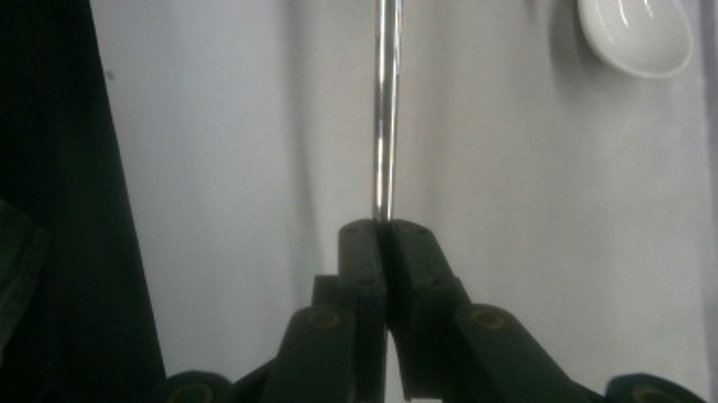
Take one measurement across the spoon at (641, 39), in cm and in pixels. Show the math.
Physical span: about 4.0 cm
Opposite edges: (587, 39), (690, 39)
Span in the image = 690 - 587 = 103 px
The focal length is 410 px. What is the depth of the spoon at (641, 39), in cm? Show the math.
Depth = focal length * physical span / span in the image = 410 * 4.0 / 103 = 15.9 cm
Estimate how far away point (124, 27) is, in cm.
14.0
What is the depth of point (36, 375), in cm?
21.0
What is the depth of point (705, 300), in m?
0.18
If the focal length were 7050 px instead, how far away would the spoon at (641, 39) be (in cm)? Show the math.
Depth = focal length * physical span / span in the image = 7050 * 4.0 / 103 = 273.8 cm
